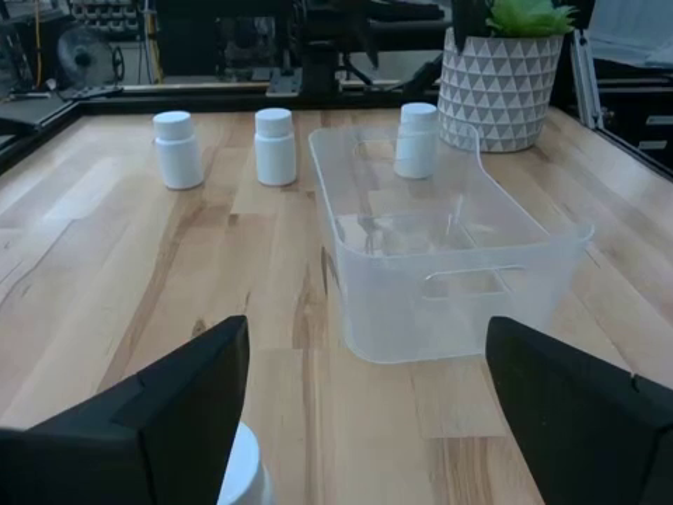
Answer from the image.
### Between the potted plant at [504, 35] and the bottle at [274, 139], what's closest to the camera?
bottle

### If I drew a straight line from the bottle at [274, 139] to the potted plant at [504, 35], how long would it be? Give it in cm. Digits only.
33.9

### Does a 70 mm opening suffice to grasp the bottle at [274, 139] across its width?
Yes

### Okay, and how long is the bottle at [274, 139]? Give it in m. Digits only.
0.082

